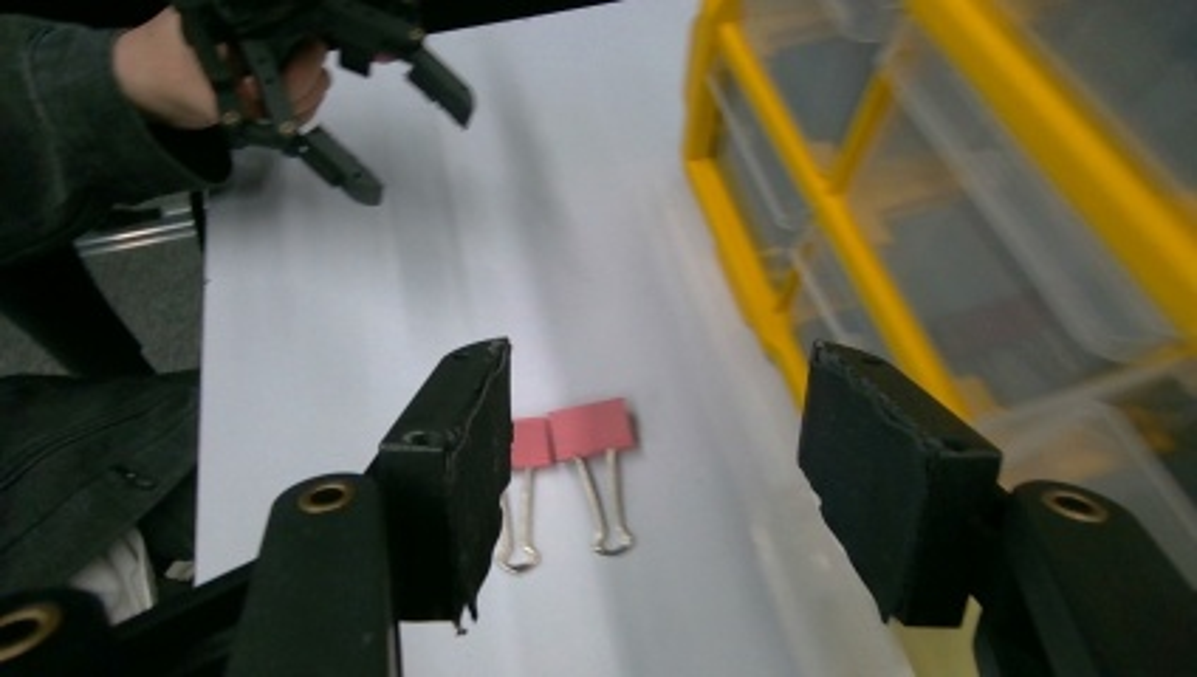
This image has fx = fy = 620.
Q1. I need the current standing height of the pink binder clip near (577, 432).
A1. 1.8 cm.

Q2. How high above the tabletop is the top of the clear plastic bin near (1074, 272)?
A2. 19.8 cm.

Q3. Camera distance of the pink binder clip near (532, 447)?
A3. 31.7 cm.

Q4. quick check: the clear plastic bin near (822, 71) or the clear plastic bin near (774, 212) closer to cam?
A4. The clear plastic bin near (822, 71).

